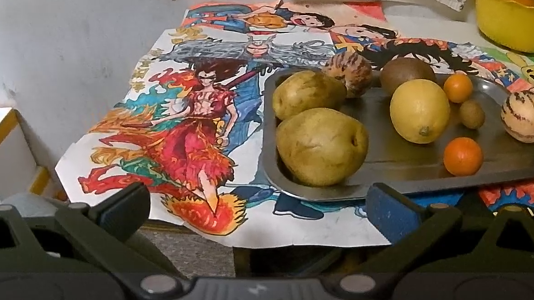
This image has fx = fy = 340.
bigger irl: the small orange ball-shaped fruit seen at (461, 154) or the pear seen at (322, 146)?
the pear
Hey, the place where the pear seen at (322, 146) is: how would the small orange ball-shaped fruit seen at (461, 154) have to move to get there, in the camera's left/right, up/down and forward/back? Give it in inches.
left by 4.6 in, up by 0.5 in and back by 0.5 in
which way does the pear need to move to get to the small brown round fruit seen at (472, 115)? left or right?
right
